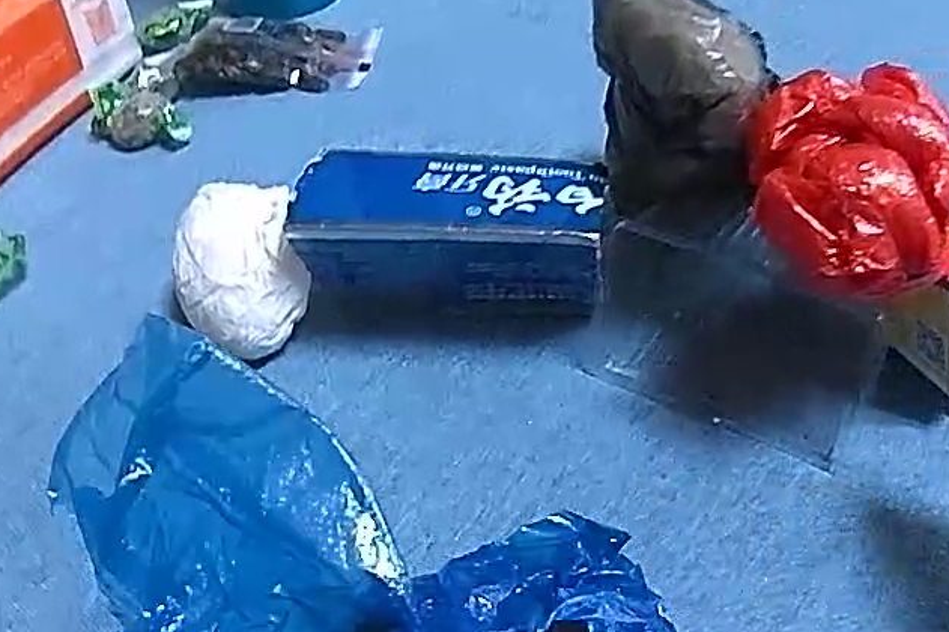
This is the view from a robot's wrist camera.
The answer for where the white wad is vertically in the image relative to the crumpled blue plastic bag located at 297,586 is up.
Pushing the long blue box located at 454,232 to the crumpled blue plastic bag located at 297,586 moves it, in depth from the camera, closer
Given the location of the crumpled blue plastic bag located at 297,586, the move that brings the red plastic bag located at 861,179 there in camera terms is 11.6 centimetres left, 7.8 centimetres down and 6.7 centimetres back.
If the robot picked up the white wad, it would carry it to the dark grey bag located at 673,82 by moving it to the right in the frame.
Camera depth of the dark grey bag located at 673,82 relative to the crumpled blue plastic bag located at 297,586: farther.
